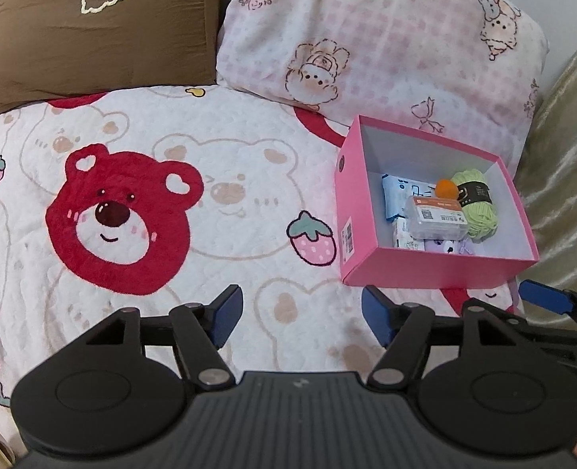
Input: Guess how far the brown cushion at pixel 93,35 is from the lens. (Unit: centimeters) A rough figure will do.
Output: 36 centimeters from the camera.
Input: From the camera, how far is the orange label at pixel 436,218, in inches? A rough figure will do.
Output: Estimated at 14 inches.
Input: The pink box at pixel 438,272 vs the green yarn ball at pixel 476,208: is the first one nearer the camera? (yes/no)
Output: Yes
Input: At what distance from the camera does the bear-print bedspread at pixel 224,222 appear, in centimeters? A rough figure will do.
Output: Roughly 38 centimeters from the viewpoint.
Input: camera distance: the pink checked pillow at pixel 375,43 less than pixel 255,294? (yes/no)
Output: No
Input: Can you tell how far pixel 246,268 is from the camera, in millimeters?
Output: The depth is 358 millimeters.
